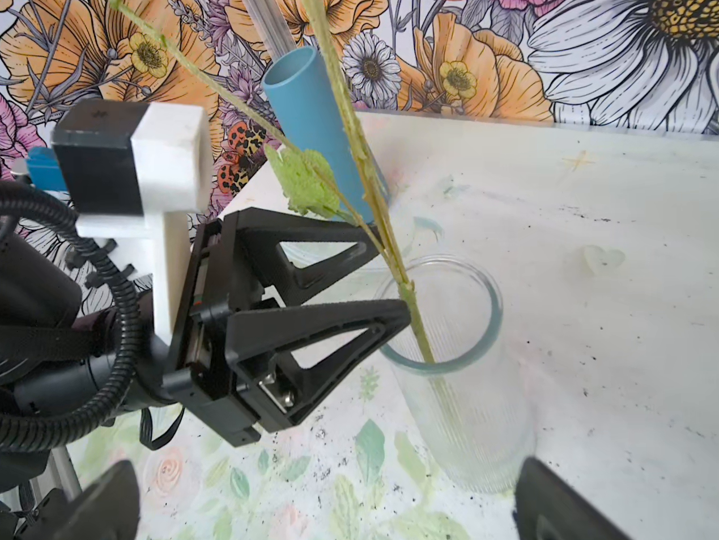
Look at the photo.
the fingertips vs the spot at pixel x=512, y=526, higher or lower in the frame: Higher
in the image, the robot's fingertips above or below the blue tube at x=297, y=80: Below
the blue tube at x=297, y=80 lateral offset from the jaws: Left 1.4 inches
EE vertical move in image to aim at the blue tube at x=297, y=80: Up
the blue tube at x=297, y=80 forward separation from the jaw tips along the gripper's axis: 14.6 inches
